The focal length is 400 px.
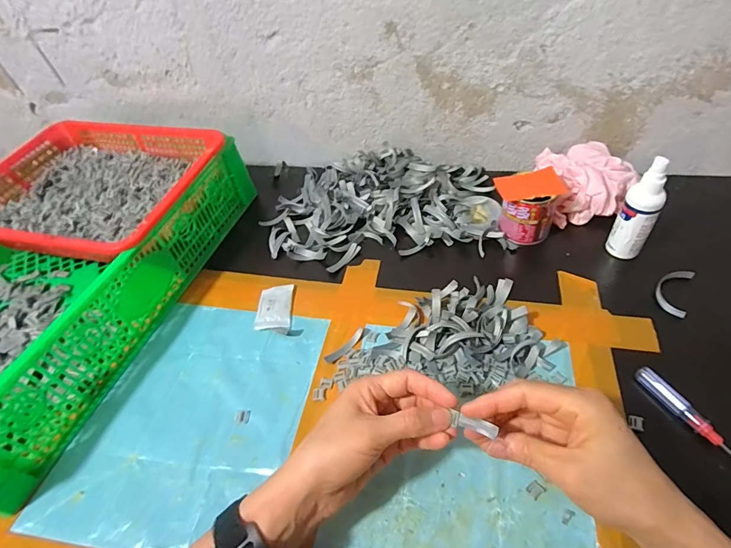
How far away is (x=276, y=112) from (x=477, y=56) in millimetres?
314

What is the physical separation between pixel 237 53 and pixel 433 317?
47.2 centimetres

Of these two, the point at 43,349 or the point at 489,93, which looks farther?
the point at 489,93

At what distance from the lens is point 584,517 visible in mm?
303

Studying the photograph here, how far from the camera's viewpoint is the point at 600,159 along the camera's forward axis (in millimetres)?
520

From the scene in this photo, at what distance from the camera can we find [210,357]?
46.0 cm

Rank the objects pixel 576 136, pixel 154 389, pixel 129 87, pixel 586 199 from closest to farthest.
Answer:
pixel 154 389 < pixel 586 199 < pixel 576 136 < pixel 129 87

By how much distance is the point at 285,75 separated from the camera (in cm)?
59.9

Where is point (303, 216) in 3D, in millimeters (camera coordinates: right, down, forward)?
(-87, -85, 605)

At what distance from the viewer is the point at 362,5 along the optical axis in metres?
0.50

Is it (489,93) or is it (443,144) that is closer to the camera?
(489,93)

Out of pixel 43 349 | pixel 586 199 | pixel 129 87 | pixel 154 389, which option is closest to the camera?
pixel 43 349

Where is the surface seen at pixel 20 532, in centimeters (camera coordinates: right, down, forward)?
(-28.8, 21.9, 37.0)

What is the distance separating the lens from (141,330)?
500 mm

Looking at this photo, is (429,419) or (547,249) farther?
(547,249)

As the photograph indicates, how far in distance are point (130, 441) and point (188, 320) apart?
14.3cm

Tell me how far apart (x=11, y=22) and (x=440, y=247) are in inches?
28.09

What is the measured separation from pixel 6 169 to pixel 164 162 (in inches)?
7.82

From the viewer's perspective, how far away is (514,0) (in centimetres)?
46.0

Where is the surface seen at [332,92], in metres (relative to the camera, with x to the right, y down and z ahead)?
(-0.045, -0.267, 0.599)

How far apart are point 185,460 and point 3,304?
0.34 meters

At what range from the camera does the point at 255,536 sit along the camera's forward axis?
275 millimetres

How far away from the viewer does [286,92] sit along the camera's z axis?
61.8 cm
